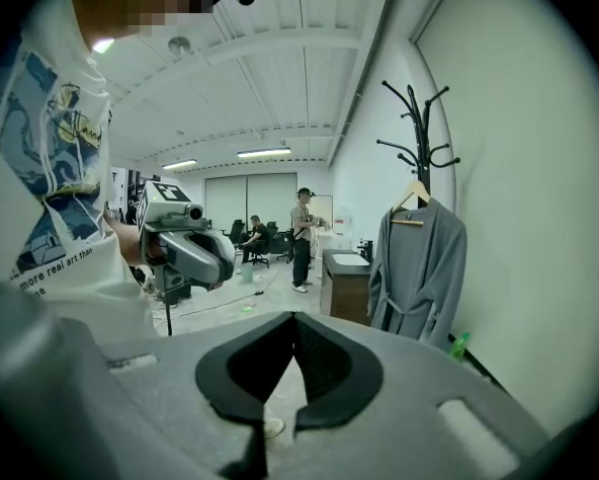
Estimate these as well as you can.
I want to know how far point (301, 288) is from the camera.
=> 7.3 ft
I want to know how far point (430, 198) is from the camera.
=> 1.3 ft
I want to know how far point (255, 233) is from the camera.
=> 10.8 ft
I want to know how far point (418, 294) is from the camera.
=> 1.3 ft
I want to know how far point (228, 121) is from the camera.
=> 6.9 ft
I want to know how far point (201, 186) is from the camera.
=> 13.3 ft
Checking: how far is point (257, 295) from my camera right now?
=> 6.8 ft
